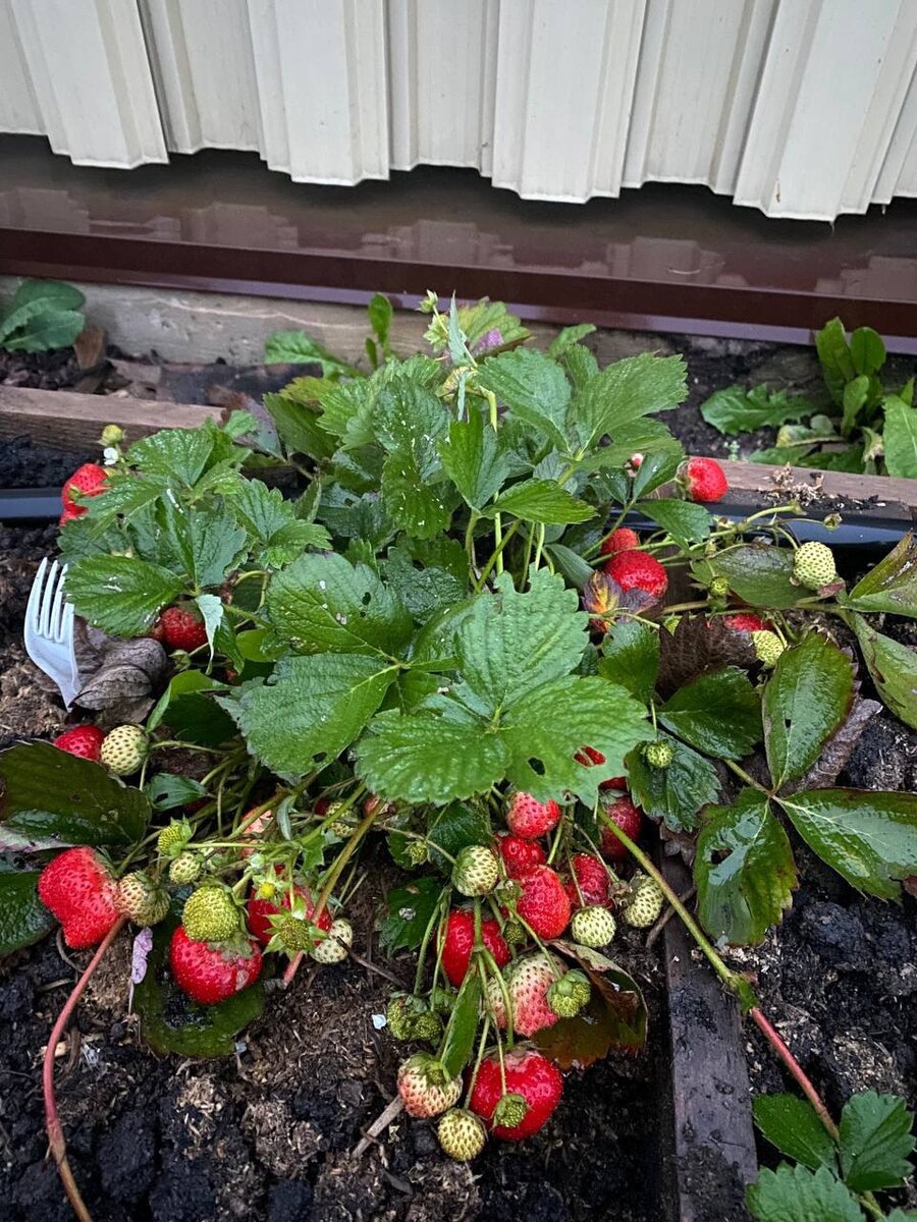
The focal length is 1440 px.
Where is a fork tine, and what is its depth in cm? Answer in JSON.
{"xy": [48, 600], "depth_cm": 71.2}
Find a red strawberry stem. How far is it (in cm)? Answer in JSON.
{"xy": [733, 984], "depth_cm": 60.5}
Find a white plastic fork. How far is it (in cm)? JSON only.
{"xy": [51, 629], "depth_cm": 70.6}
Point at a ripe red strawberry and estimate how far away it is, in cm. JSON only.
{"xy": [79, 896], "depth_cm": 61.6}
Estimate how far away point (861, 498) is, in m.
0.82
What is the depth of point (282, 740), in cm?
57.2
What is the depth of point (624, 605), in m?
0.67
